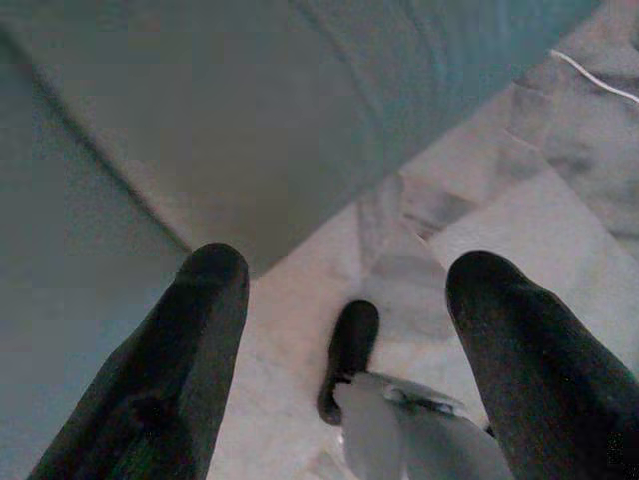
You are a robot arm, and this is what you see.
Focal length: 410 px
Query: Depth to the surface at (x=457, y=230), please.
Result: About 70.8cm
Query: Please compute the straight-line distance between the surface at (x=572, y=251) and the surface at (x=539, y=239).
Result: About 6.7cm
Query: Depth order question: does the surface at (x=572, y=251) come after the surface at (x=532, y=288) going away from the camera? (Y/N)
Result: Y
